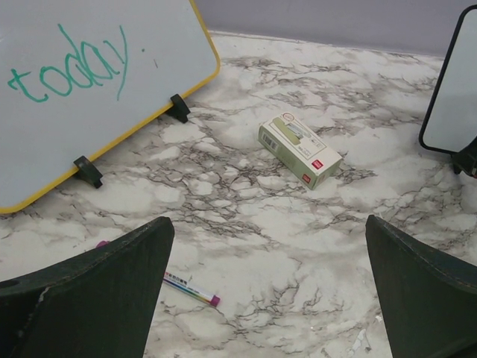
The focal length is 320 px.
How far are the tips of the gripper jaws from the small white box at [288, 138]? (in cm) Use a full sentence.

The separation between the fingertips and the small white box measures 30.8 centimeters.

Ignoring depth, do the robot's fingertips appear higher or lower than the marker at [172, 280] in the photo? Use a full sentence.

The robot's fingertips are higher in the photo.

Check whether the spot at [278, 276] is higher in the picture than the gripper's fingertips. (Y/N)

N.

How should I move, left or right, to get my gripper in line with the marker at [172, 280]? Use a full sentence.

Horizontally, the marker at [172, 280] is offset from the gripper to the left.

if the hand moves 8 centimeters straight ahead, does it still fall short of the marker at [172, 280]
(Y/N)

N

